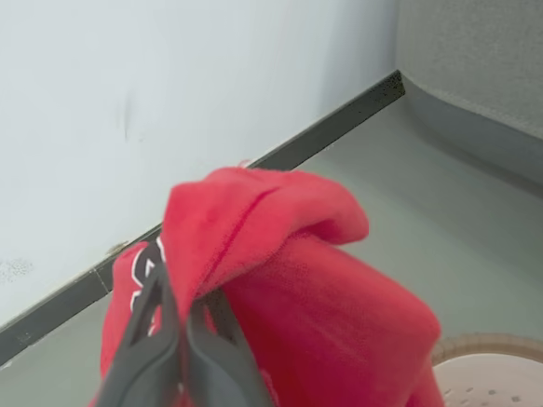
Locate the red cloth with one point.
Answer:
[320, 328]

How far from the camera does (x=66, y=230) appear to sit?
17.04 inches

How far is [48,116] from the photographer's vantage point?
0.36 metres

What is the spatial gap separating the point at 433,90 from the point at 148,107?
0.29m

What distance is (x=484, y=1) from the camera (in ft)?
1.37

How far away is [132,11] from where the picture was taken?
364mm

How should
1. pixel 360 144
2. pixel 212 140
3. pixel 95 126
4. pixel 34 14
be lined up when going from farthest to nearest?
1. pixel 360 144
2. pixel 212 140
3. pixel 95 126
4. pixel 34 14

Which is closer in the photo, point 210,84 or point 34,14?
point 34,14

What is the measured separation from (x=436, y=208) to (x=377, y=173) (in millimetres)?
82

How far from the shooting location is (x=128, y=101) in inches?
15.92

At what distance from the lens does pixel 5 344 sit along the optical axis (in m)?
0.45

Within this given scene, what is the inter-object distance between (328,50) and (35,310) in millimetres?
436

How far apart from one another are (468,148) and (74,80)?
431mm

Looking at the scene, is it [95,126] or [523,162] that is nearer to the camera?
[95,126]

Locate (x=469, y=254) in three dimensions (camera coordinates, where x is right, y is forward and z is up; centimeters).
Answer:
(20.0, 51.0, -5.3)

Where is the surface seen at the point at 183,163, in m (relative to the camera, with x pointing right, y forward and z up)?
(-0.095, 0.489, 0.043)

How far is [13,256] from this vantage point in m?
0.41

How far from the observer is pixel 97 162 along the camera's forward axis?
0.41m
